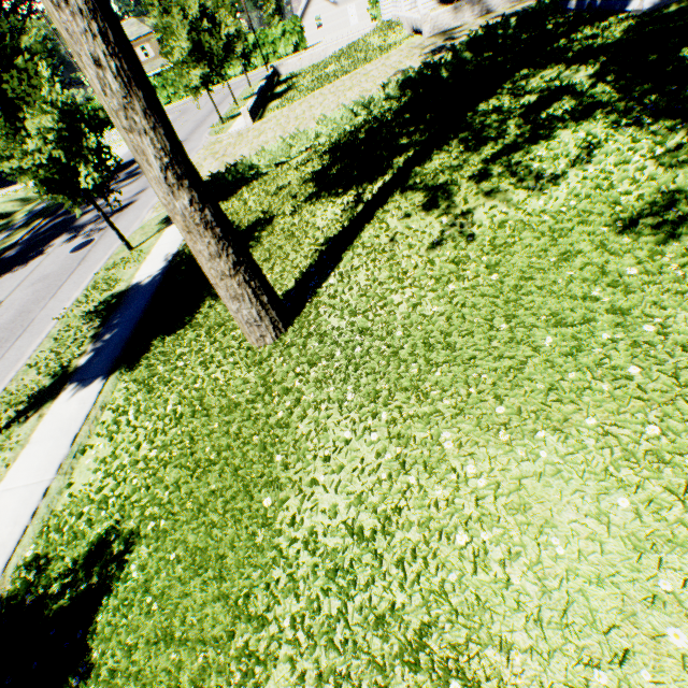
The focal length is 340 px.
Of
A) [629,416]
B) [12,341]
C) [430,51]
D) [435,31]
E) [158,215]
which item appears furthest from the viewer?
[435,31]

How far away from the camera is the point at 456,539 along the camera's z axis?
2.87 metres

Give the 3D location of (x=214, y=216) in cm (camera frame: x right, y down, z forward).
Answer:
(-162, -160, 431)

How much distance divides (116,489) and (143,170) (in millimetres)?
4290

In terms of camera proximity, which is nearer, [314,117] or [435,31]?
[314,117]

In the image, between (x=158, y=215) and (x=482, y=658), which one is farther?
(x=158, y=215)

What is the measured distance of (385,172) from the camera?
794cm

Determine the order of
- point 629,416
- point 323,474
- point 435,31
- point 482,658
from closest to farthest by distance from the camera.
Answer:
point 482,658 < point 629,416 < point 323,474 < point 435,31

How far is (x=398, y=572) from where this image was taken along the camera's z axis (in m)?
2.87

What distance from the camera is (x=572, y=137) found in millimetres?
5918

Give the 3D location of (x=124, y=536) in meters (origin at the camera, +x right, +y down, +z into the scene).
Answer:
(-2.73, 2.40, 4.27)

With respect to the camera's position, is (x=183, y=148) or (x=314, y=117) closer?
(x=183, y=148)

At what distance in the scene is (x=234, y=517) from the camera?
381 centimetres

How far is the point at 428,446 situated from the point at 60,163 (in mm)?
12057

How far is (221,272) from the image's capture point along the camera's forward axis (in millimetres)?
4723

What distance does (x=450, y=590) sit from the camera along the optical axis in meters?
2.66

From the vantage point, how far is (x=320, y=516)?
3469 millimetres

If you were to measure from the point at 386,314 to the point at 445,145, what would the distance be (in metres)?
5.00

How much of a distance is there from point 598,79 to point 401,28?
2212cm

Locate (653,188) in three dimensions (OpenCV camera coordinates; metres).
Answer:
(3.89, -1.96, 4.33)

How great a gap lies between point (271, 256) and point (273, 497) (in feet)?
18.1

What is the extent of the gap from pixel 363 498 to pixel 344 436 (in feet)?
2.35

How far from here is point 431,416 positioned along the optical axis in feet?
11.8
